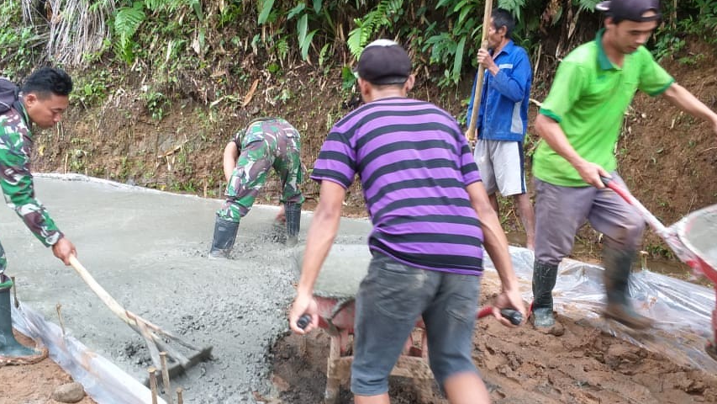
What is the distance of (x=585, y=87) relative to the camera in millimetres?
2678

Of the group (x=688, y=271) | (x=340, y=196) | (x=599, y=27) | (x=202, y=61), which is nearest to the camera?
(x=340, y=196)

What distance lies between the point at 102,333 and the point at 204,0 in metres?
5.45

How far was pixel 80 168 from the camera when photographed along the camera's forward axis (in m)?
7.54

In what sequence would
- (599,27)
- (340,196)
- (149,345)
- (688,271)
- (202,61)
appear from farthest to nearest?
(202,61)
(599,27)
(688,271)
(149,345)
(340,196)

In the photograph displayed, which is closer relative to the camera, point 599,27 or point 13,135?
point 13,135

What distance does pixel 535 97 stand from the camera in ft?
18.1

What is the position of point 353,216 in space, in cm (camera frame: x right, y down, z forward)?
(-5, 14, 559)

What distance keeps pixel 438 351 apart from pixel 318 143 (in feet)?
15.7

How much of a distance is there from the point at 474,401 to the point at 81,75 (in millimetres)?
7979

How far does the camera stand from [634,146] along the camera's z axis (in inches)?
194

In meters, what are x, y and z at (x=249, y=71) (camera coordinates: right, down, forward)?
(-1.30, -1.54, 7.14)

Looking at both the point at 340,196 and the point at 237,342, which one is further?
the point at 237,342

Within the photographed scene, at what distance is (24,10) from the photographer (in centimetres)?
866

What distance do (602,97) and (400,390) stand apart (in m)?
1.55

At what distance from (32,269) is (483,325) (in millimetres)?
2795

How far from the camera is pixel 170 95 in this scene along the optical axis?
742 cm

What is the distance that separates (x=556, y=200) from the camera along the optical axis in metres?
2.93

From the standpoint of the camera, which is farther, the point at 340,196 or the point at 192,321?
the point at 192,321

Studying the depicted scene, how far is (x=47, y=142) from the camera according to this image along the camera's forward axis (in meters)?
7.99

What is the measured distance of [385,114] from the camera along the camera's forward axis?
1.82m

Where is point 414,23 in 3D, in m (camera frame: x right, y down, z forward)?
(0.55, -1.76, 6.10)

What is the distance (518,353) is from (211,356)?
57.3 inches
